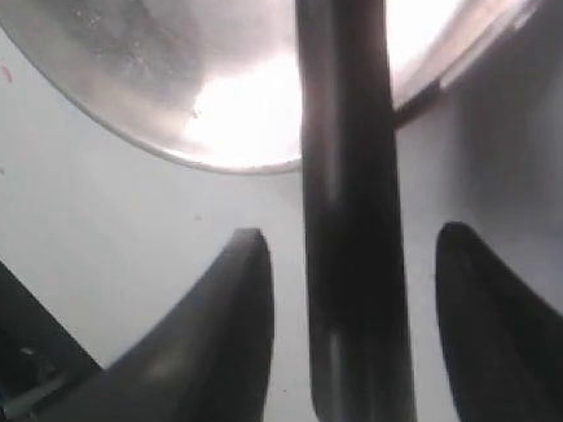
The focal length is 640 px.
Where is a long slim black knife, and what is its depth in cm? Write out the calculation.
Position in the image: (351, 184)
Edges: (301, 158), (396, 152)
Size in pixels = √((396 - 301)² + (158 - 152)²) = 95 px
True size ≈ 1.7 cm
Distance from the camera = focal length · true size / size in pixels = 640 · 1.7 / 95 = 11.5 cm
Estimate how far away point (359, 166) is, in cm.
10.7
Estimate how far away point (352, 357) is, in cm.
10.8
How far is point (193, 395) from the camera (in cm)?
7.1
